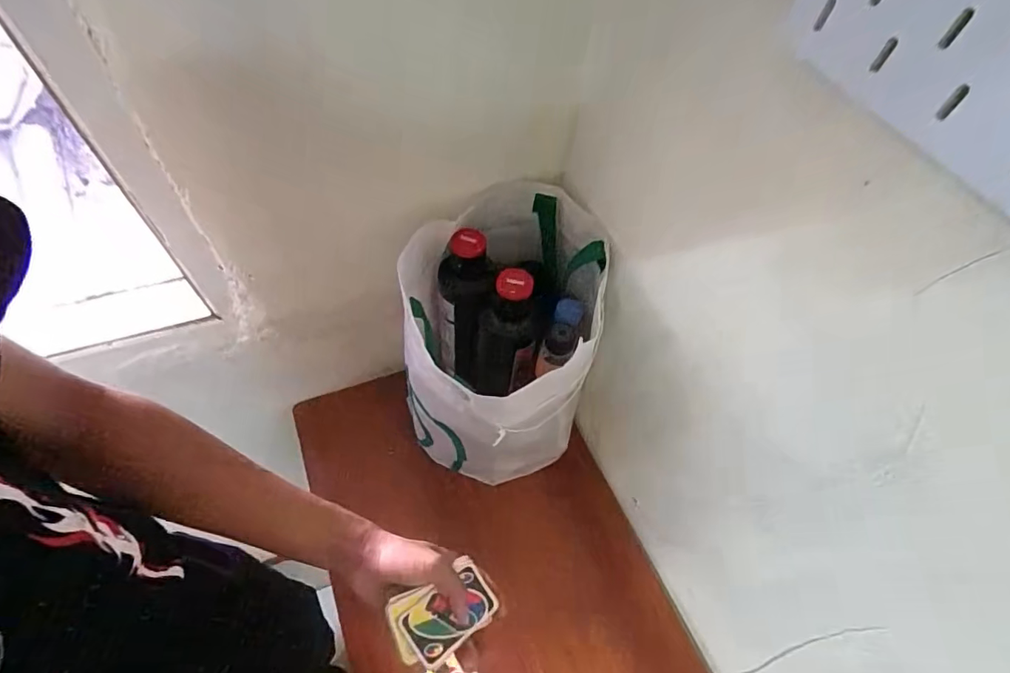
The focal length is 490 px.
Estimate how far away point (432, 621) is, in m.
0.453
